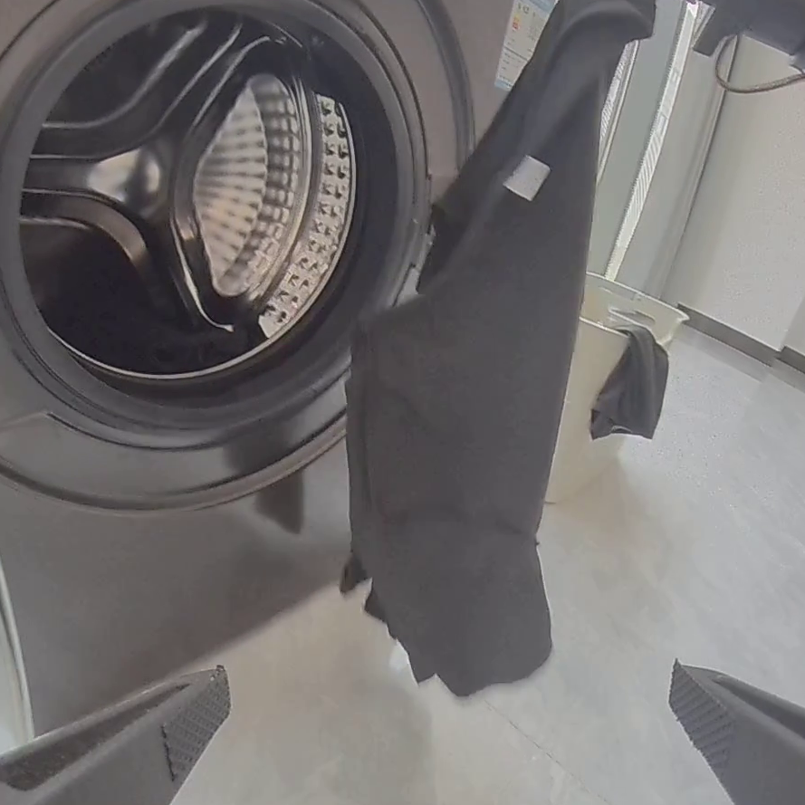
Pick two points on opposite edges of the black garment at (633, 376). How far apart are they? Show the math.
Real span ≈ 16.4 cm
Edge pixels: (621, 433), (645, 327)
Apparent span = √((645 − 621)² + (433 − 327)²) = 109 px
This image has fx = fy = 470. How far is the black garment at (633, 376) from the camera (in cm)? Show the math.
Distance = focal length × real span / apparent span = 470 × 16.4 / 109 = 70.7 cm
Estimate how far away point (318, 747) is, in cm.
38.7
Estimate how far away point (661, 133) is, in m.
1.752
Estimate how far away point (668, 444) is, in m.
1.114
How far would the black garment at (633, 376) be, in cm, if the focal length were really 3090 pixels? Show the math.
Distance = focal length × real span / apparent span = 3090 × 16.4 / 109 = 464.9 cm
